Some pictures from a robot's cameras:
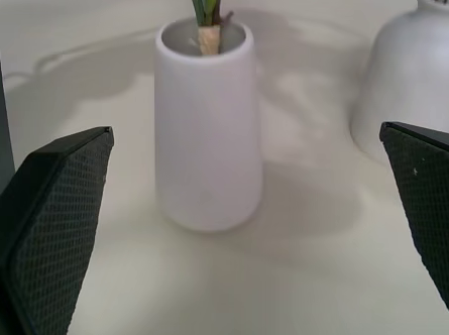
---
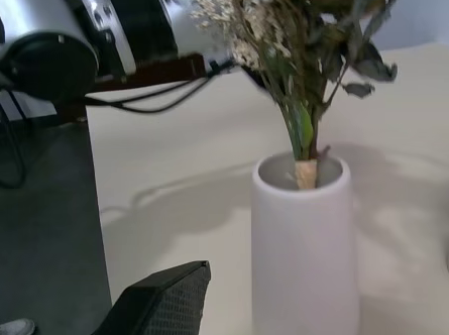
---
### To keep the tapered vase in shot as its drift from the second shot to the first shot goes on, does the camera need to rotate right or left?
Left

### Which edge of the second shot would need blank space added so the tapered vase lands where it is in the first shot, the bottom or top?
Bottom

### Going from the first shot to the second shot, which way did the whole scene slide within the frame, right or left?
Right

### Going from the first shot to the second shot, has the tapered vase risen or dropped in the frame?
Dropped

